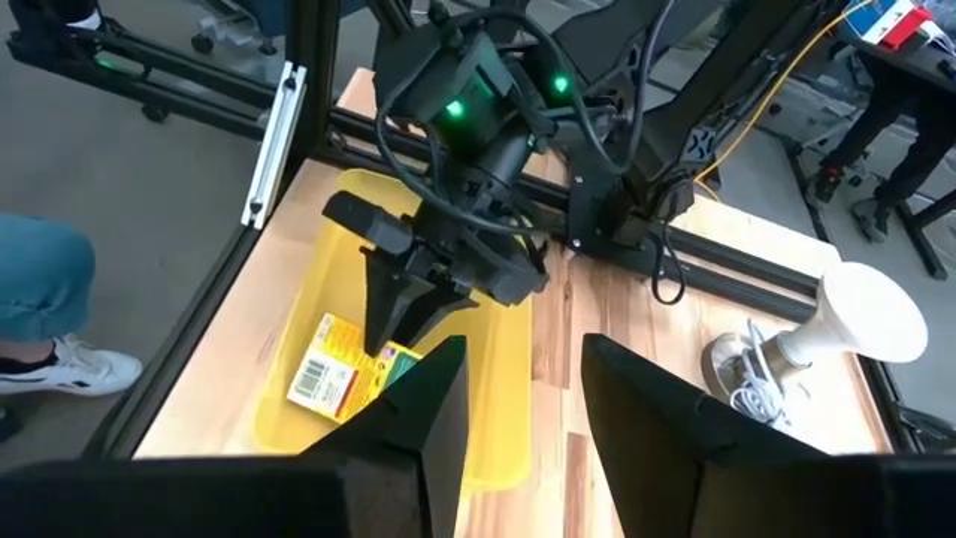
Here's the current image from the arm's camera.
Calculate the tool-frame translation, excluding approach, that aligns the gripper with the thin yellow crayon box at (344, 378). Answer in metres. left: 0.121 metres; down: 0.154 metres
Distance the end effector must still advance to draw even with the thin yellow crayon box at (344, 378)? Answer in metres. approximately 0.225 metres
